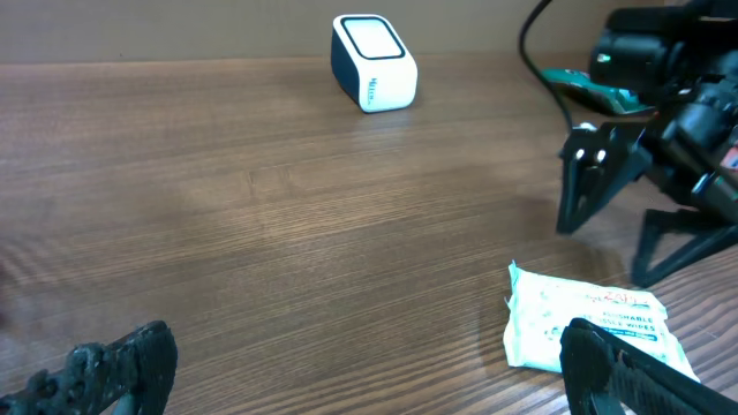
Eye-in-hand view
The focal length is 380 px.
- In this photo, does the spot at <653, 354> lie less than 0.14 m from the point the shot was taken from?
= no
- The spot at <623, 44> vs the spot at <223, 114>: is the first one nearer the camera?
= yes
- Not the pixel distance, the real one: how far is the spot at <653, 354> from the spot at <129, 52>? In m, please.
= 0.669
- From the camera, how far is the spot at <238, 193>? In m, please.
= 0.354
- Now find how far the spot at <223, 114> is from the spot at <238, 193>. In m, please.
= 0.148
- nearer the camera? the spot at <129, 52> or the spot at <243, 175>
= spot at <243, 175>
